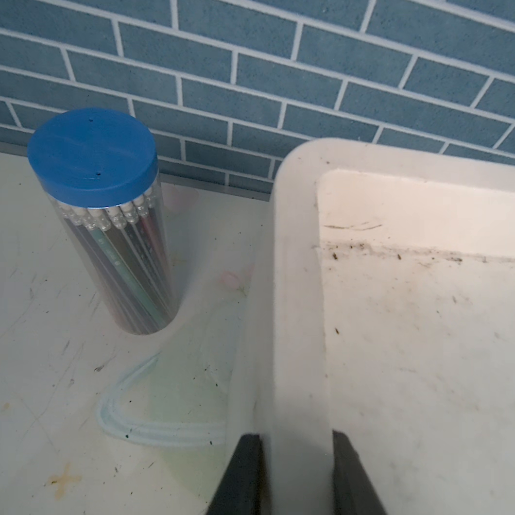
The lateral offset of the blue-lidded pencil tube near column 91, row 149 from the gripper fingertips is 12cm left.
The distance between the lens and the blue-lidded pencil tube is 19cm.
As shown by the wrist cam, the gripper reaches the blue-lidded pencil tube in aim by moving up.
